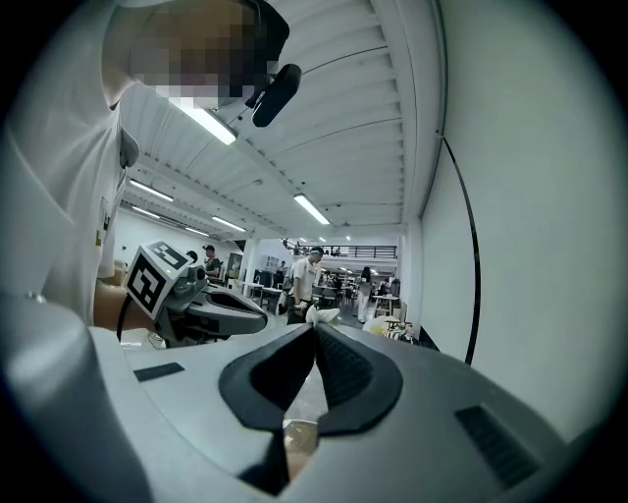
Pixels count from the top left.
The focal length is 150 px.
Is the surface at (437,229) out past 3.2ft from the camera? Write 1 for yes and 0 for no.
1
I'd like to know which is nearer the camera: the surface at (228,205) or the surface at (202,271).
surface at (202,271)
farther from camera: the surface at (380,318) or the surface at (415,326)?
surface at (380,318)
So how far away from us is the surface at (306,173) in this picture? [feet]
7.2
From this vantage point, how far off is the surface at (416,282)? [feet]
6.9
Measure the surface at (380,318) to the surface at (306,173), straight line. [feet]
11.0
what's the real distance the surface at (437,229) to the surface at (415,326)
[feet]
5.1
